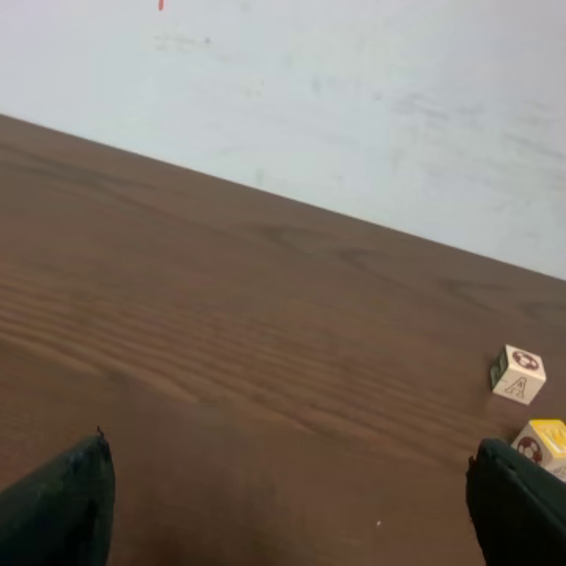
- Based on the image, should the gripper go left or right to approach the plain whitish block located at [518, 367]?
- Right.
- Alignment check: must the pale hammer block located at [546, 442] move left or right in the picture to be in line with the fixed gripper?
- Left.
